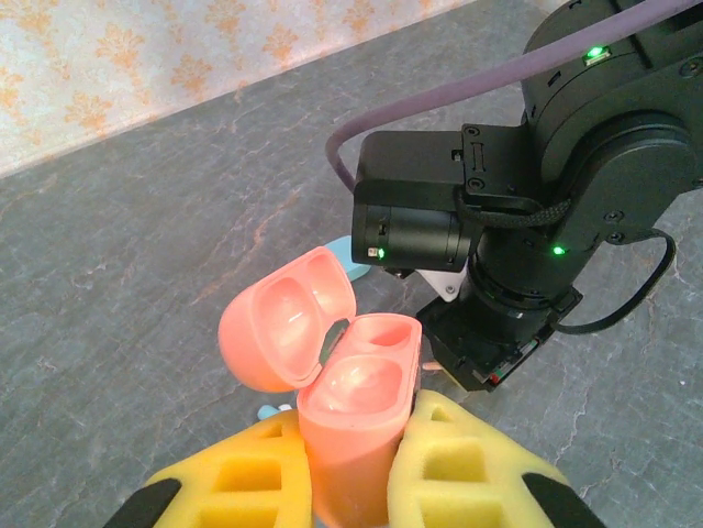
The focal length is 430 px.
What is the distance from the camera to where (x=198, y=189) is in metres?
0.513

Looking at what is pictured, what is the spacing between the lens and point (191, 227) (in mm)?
478

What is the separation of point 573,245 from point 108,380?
0.376 meters

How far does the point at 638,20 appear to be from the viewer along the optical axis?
141mm

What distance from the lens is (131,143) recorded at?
57.2cm

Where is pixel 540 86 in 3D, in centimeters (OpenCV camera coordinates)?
(7.7, -7.0, 16.9)

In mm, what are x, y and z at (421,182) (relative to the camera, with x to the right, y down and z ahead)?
(33, -37, 192)

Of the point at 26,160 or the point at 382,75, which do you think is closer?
the point at 26,160

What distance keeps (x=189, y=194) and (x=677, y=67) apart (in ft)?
1.560

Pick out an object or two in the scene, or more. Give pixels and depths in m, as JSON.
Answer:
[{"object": "open pink charging case", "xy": [357, 380], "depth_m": 0.087}]

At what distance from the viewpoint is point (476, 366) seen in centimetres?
27.0

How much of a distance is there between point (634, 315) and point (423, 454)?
1.346ft

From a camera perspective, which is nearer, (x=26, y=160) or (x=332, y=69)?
(x=26, y=160)

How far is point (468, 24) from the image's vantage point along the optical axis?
73.2 cm

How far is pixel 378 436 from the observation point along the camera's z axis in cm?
7.3

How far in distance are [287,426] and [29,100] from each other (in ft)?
2.009

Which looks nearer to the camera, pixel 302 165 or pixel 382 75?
pixel 302 165

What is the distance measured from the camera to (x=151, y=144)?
0.569 meters
